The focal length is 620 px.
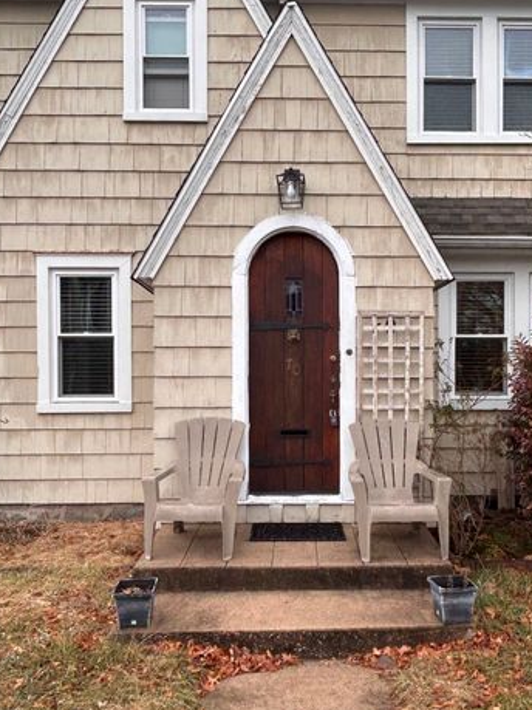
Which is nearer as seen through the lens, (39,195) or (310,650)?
(310,650)

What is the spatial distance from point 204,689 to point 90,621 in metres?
1.19

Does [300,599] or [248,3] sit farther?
[248,3]

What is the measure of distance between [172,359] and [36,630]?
7.87 ft

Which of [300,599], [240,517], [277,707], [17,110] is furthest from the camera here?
[17,110]

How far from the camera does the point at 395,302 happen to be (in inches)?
217

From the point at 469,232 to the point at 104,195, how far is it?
405 cm

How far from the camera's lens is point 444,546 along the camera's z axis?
14.8ft

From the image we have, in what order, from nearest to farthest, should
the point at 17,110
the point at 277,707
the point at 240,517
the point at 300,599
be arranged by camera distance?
the point at 277,707 < the point at 300,599 < the point at 240,517 < the point at 17,110

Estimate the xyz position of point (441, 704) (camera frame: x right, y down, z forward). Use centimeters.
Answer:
(94, 187, 317)

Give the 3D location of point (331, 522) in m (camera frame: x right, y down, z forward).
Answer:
(0.59, 1.50, 5.45)

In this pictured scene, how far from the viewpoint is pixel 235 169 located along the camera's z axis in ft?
18.4

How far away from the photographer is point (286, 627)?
3.87m

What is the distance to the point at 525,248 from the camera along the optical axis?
6.74 metres

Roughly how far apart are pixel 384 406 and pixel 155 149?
389 centimetres

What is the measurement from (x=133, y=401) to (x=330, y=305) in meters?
2.61

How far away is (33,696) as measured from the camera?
11.1 feet

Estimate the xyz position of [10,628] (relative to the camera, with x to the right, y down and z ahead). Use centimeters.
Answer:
(-172, 185, 421)

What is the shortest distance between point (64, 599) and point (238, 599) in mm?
1381

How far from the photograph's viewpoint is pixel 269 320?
223 inches

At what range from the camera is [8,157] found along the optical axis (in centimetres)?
694

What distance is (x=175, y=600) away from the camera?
14.3 feet

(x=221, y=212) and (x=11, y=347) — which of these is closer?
(x=221, y=212)
